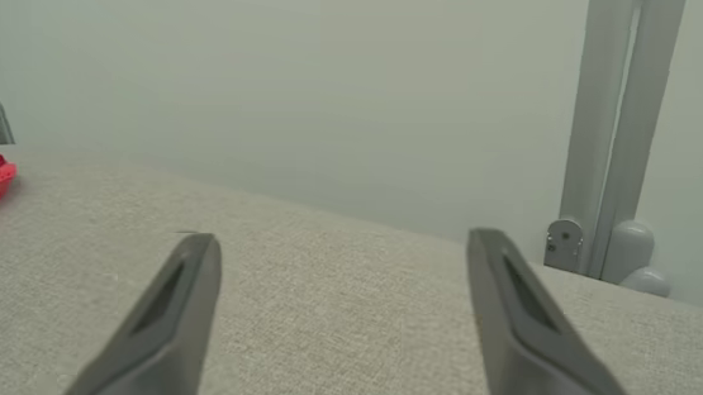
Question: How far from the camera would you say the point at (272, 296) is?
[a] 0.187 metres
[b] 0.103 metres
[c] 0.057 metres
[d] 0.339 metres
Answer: [d]

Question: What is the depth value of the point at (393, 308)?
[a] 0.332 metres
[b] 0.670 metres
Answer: [a]

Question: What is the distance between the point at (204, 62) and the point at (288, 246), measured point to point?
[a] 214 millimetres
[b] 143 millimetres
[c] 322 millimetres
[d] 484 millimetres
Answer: [d]

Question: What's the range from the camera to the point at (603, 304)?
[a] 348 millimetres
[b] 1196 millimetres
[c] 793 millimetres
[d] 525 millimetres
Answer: [a]

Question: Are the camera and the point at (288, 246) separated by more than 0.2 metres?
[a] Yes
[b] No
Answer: [a]

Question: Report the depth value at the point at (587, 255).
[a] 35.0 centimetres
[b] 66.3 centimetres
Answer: [b]

